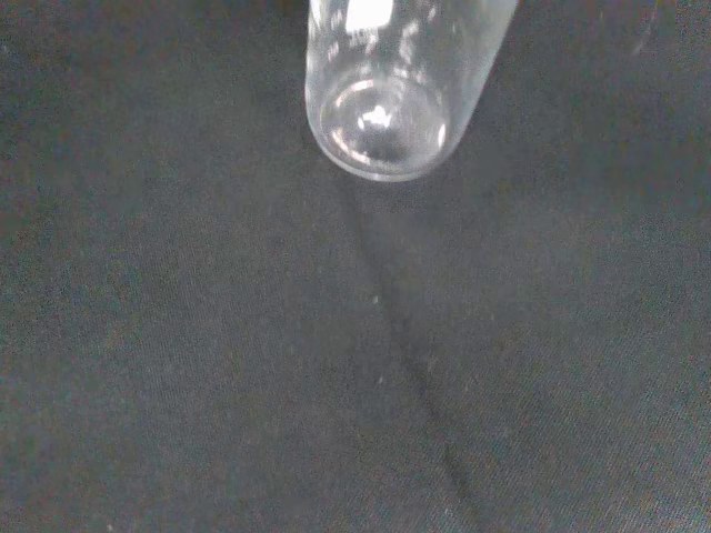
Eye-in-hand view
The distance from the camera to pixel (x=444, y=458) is 17.0 cm.
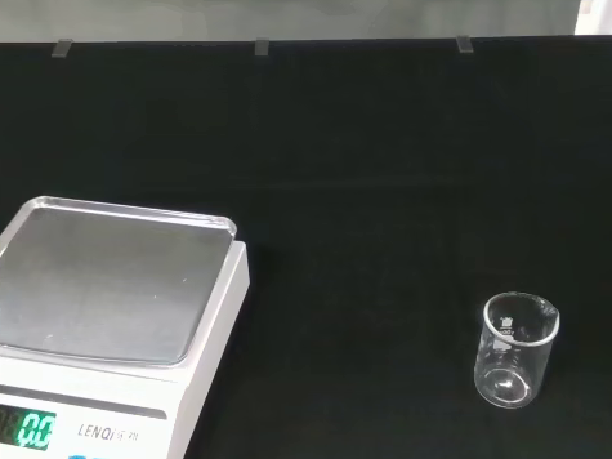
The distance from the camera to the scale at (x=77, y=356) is 55.8 cm.
